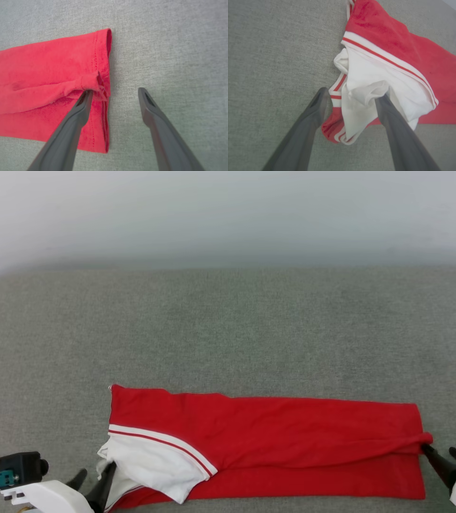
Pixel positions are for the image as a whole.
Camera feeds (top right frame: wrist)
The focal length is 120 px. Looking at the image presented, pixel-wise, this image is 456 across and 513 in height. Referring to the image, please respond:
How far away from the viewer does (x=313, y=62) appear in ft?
0.478

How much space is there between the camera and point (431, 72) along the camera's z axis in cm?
19.0

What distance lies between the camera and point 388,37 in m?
0.148

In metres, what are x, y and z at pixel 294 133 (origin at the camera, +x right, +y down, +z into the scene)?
(-0.025, 0.025, 0.067)

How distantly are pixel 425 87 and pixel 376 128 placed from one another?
8.8 cm

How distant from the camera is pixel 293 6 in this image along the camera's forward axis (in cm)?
15.5

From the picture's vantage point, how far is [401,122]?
6.5 cm

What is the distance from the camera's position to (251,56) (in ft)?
0.427

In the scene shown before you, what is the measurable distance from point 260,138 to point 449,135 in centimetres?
28.8

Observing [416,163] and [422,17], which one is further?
[422,17]

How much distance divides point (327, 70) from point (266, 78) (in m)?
0.063

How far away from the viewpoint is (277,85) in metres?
0.131

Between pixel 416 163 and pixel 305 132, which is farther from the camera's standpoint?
pixel 305 132

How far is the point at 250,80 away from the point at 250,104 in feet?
0.078

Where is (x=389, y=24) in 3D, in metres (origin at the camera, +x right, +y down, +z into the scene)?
(0.062, -0.081, 0.148)

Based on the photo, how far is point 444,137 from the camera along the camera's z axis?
0.192m

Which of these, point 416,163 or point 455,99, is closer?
point 416,163
